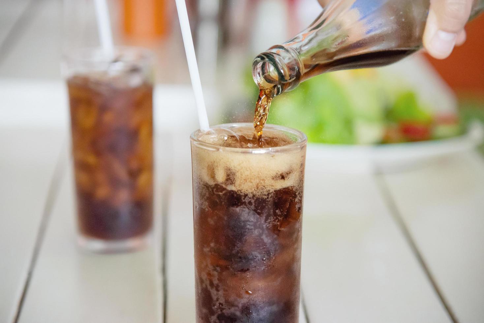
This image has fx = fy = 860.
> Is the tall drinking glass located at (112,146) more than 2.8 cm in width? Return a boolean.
true
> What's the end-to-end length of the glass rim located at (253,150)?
6.4 cm
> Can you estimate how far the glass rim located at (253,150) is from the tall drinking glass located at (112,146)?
19.7 cm
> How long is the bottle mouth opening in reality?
2.4 cm
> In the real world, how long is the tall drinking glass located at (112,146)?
14.7 cm
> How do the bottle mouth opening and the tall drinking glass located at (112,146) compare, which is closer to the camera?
the bottle mouth opening
